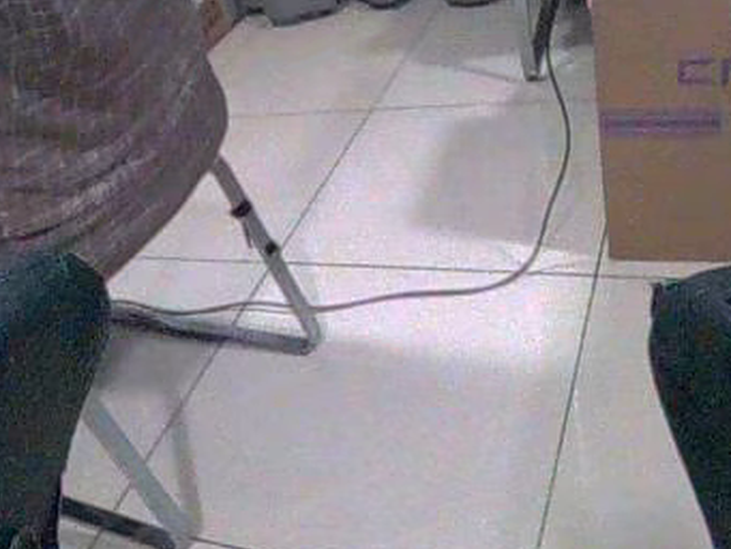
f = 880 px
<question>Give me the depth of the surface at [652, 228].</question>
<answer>The surface at [652, 228] sits about 121.7 cm away.</answer>
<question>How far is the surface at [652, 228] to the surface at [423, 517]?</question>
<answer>They're about 51.3 cm apart.</answer>
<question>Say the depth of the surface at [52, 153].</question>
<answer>The camera is 74.8 cm from the surface at [52, 153].</answer>
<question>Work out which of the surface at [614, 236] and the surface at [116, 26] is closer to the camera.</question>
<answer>Looks like the surface at [116, 26].</answer>
